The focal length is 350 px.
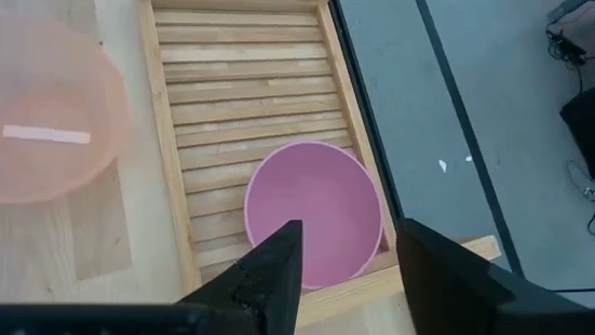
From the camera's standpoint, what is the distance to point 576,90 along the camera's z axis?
204.0 centimetres

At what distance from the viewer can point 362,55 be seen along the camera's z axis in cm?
160.7

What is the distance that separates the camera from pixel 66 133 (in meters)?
0.371

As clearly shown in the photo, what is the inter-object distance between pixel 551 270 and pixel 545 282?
0.074m

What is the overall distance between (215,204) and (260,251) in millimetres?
323

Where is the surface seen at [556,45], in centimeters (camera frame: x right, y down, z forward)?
(163.5, -76.7, 210.9)

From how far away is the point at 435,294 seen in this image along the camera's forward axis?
0.076 meters

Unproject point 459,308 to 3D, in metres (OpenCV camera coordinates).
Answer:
(0.032, 0.028, 0.066)

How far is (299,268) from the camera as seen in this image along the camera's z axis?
3.64 inches

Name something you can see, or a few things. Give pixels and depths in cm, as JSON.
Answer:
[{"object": "pink bowl", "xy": [313, 210], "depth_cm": 41.0}]

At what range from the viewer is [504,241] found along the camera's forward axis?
5.080 feet

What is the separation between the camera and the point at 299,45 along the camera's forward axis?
0.484 metres

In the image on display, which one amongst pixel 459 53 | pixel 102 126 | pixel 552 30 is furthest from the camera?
pixel 552 30

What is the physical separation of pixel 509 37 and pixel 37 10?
89.98 inches

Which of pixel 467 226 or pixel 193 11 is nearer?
pixel 193 11

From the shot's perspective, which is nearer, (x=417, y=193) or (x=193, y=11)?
(x=193, y=11)

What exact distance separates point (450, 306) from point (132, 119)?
15.65 inches

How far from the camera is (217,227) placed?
38.6 cm
